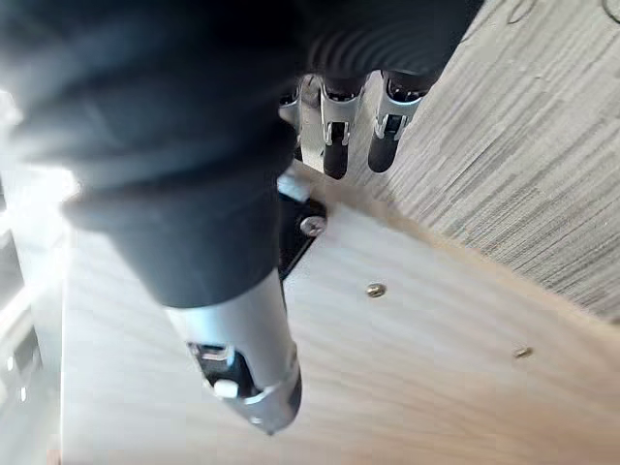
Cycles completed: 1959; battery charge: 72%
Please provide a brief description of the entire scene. Black and silver robotic fingers extend over a pale, wood-grained board. Small metallic pieces are visible on the board, and a grey, streaked surface lies beyond its edge. The left side of the view is bright and blurred.
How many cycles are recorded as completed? 1959 cycles.
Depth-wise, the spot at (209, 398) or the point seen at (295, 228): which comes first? the point seen at (295, 228)
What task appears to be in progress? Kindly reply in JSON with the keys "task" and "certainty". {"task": "The robotic hand appears to be working at a wooden board with small metal fasteners, possibly for assembly or disassembly.", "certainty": "low"}
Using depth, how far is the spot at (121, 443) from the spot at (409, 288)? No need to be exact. 28 cm
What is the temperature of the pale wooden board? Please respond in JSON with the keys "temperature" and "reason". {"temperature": null, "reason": "The temperature of the board cannot be determined from a photograph."}
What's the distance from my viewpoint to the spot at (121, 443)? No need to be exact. 26 cm
